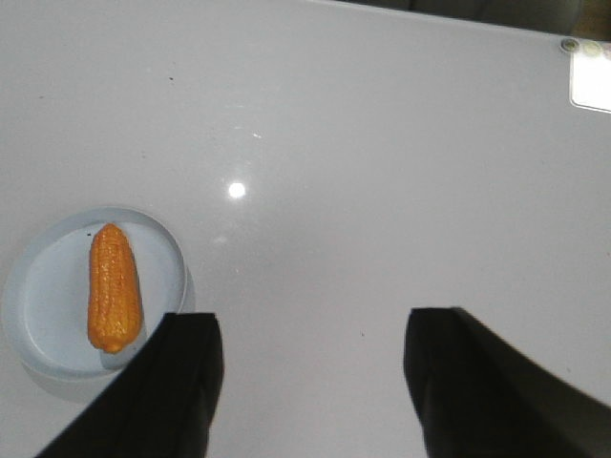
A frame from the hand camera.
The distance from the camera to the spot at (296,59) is 63.2 cm.
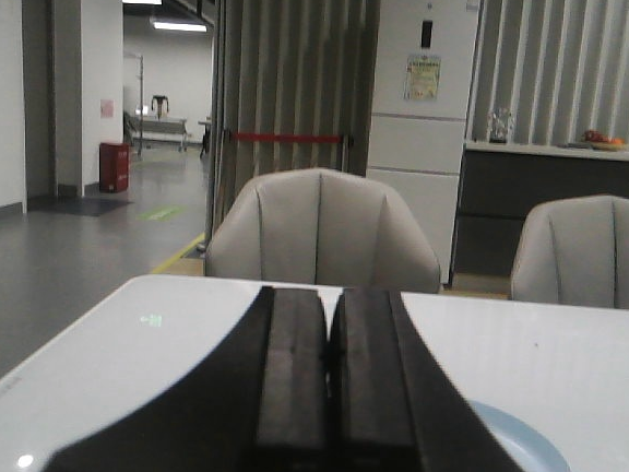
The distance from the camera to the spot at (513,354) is 71.4 cm.
